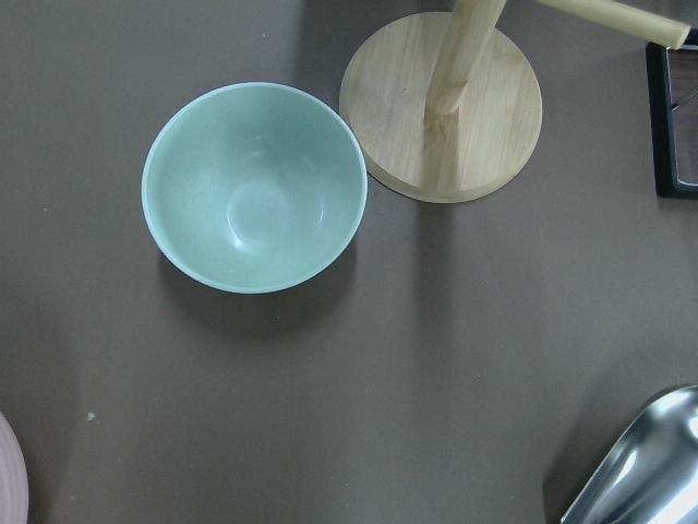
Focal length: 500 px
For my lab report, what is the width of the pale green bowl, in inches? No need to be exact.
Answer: 5 inches
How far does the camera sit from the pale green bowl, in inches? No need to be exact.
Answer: 14 inches
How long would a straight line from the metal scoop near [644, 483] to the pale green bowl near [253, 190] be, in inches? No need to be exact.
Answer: 12 inches
